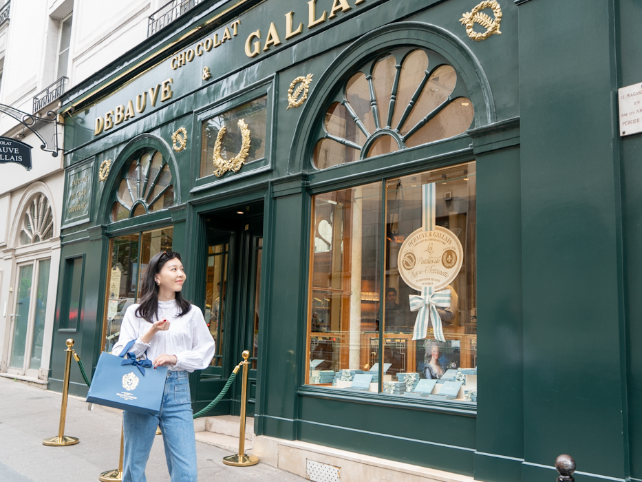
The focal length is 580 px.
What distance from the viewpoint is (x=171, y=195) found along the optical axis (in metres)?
9.09

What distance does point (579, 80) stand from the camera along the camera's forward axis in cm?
445

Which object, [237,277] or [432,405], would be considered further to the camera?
[237,277]

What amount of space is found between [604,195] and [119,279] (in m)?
8.22

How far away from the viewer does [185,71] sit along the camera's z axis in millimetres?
8873

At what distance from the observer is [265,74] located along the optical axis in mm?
7447

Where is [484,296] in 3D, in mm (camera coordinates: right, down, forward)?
(1381, 467, 4923)

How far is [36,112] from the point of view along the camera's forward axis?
13.1 m

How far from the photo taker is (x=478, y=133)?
16.7 feet

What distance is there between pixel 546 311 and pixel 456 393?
4.07ft

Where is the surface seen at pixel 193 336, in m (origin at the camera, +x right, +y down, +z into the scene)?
(-0.83, 0.62, 3.78)

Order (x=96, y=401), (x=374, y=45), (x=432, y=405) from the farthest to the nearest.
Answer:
(x=374, y=45) > (x=432, y=405) > (x=96, y=401)

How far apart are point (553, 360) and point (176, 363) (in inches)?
106

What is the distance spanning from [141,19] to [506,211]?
27.0ft

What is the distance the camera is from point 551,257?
441 cm

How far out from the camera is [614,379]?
3977mm

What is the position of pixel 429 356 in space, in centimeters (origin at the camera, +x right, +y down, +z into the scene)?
(103, 109, 550)

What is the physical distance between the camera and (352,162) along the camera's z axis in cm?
632

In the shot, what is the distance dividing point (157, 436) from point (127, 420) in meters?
4.16

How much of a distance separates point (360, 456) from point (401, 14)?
4394 millimetres

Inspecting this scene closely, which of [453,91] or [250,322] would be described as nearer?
[453,91]

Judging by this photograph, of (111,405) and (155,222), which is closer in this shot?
(111,405)

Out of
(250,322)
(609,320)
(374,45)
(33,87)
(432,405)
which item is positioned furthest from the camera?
(33,87)
